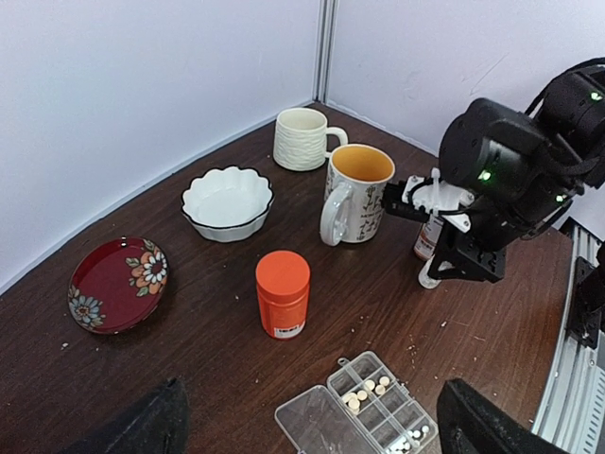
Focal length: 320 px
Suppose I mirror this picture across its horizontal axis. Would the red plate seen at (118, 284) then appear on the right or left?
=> left
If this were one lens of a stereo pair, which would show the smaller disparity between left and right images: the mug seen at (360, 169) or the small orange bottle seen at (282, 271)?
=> the mug
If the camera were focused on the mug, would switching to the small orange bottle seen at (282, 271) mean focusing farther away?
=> no
